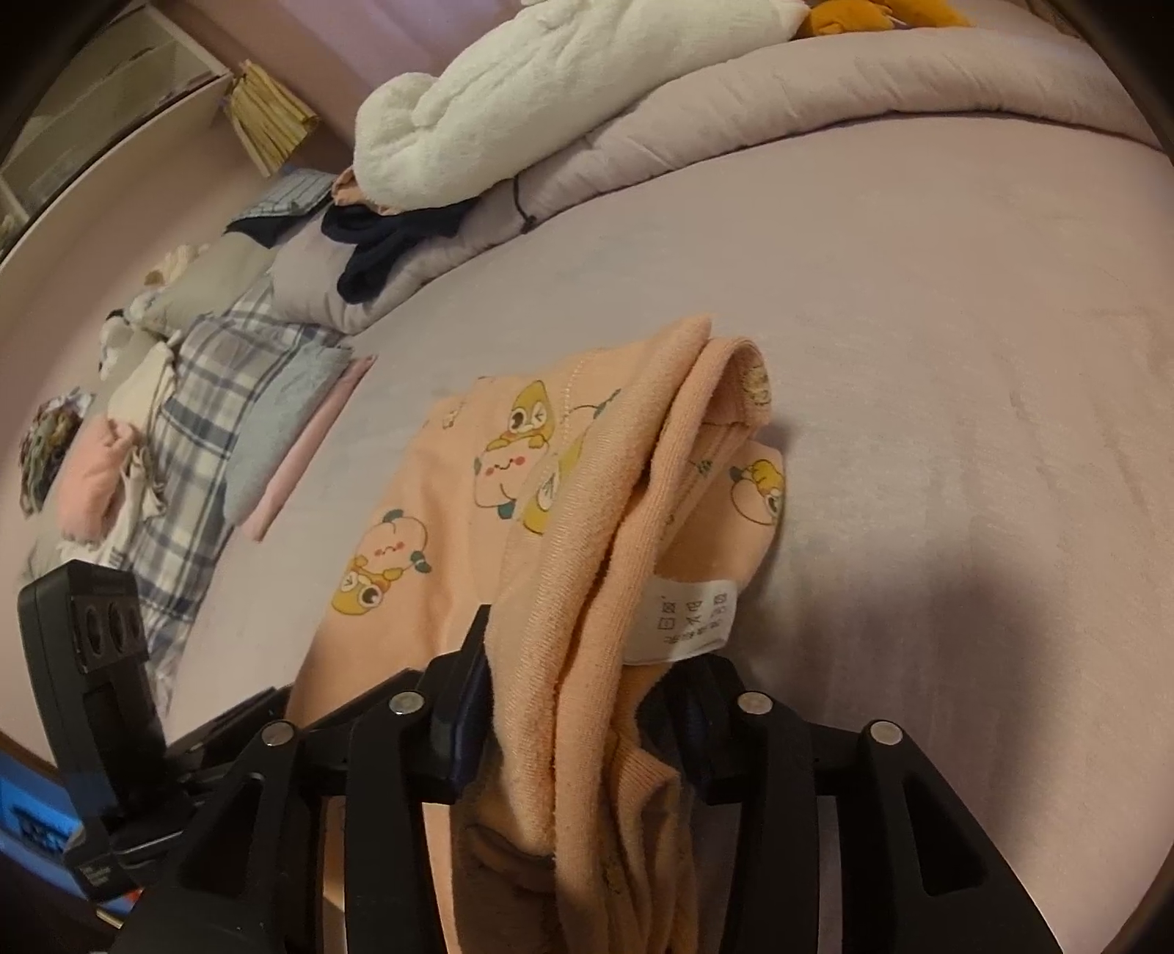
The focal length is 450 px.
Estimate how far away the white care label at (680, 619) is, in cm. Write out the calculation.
Physical size ≈ 1.6 cm
Edges: (678, 659), (682, 582)
Size in the image = √((682 − 678)² + (659 − 582)²) = 77 px
Depth = focal length × physical size ÷ size in the image = 450 × 1.6 ÷ 77 = 9.4 cm
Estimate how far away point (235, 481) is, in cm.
42.7
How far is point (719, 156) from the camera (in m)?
0.293
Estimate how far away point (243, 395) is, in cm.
54.8
